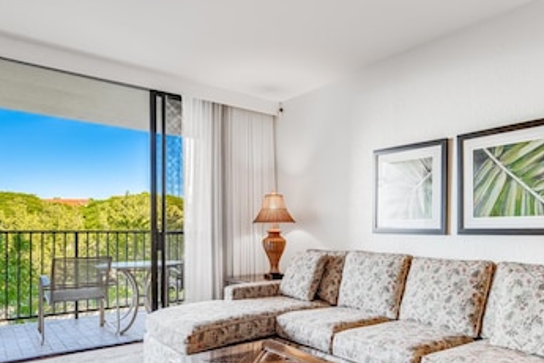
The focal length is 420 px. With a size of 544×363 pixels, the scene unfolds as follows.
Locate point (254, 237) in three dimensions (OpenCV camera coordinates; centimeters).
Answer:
(-17, 64, 461)

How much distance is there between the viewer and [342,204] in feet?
12.8

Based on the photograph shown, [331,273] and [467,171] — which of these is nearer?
[467,171]

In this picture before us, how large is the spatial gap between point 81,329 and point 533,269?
4.29m

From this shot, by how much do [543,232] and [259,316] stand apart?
189cm

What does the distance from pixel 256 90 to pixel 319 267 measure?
2.06 meters

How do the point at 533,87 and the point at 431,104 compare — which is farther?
the point at 431,104

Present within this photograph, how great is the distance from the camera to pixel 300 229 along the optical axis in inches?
172

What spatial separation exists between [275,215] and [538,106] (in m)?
2.44

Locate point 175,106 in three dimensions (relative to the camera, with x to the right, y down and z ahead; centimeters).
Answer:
(-90, -69, 435)

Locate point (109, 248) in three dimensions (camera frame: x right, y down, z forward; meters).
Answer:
(-1.98, 0.87, 5.41)

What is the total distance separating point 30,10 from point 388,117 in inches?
104

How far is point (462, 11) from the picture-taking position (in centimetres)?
280

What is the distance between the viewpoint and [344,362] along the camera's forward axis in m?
2.27

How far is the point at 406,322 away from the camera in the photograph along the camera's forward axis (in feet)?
8.26

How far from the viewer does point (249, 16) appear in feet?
10.0

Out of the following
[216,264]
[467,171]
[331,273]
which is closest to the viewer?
[467,171]

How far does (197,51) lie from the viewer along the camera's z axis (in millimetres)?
3667

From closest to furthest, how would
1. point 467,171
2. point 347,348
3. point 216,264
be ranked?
1. point 347,348
2. point 467,171
3. point 216,264

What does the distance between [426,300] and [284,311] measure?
1.00m

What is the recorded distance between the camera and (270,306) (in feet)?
9.89

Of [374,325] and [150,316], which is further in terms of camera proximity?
[150,316]

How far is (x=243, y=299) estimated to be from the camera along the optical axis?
3.38 metres
